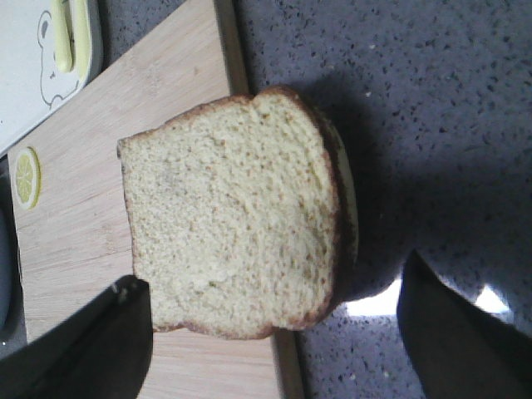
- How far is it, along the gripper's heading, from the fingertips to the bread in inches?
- About 3.0 inches.
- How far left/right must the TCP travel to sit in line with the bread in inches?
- Left by 0.6 inches.
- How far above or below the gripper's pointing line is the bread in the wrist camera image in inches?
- Up by 0.2 inches.
